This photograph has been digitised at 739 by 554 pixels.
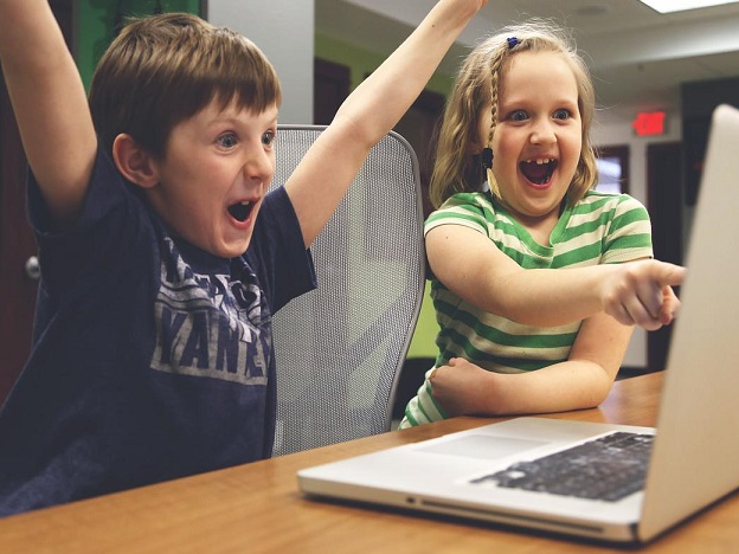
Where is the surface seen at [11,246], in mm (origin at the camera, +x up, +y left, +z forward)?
(116, 1371, 3394)

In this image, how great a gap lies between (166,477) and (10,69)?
1.31 feet

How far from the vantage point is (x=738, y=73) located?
6.79 meters

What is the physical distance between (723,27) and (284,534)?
621 centimetres

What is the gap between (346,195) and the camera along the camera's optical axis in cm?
125

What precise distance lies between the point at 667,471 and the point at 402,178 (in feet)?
2.80

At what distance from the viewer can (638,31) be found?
20.2 ft

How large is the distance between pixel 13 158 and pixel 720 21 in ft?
15.3

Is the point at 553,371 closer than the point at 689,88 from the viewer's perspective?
Yes

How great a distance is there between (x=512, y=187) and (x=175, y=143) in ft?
1.67

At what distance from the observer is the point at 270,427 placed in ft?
3.29

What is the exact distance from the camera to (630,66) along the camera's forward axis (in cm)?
648

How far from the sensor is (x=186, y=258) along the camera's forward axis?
36.1 inches

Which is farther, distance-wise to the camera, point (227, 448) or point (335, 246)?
point (335, 246)

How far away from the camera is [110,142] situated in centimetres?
92

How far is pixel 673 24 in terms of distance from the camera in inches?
236

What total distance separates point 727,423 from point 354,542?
239mm

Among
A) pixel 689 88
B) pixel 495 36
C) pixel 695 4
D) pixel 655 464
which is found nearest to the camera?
pixel 655 464

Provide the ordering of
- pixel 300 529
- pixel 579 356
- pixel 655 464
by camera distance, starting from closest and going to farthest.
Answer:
pixel 655 464 < pixel 300 529 < pixel 579 356

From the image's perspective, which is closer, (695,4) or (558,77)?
(558,77)

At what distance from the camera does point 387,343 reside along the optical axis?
1.23m

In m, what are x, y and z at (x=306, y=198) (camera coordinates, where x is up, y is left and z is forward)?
(0.10, 0.08, 1.10)

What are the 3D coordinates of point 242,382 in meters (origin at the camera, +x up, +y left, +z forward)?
(-0.11, 0.13, 0.90)
